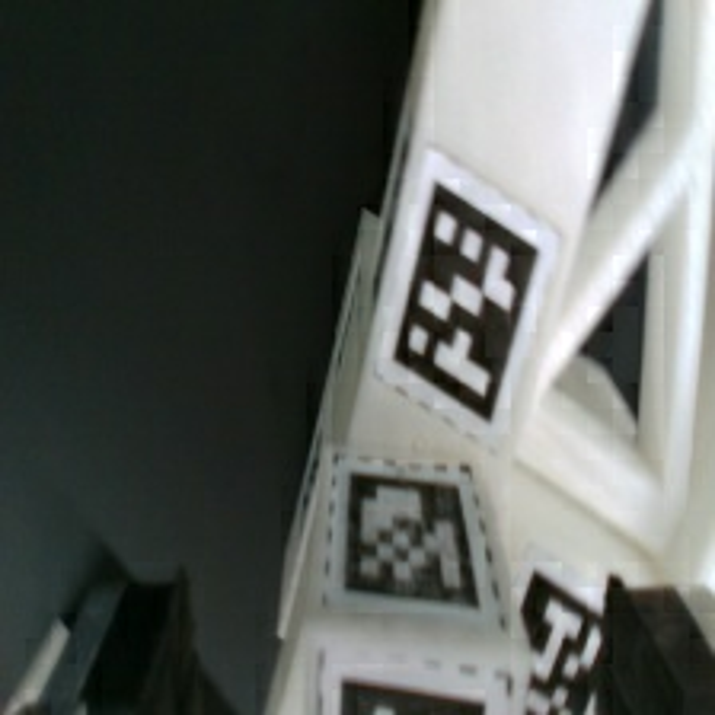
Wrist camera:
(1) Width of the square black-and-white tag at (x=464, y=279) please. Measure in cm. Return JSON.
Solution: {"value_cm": 2.6}
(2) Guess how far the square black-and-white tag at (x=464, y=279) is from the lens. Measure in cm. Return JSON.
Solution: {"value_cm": 8.9}
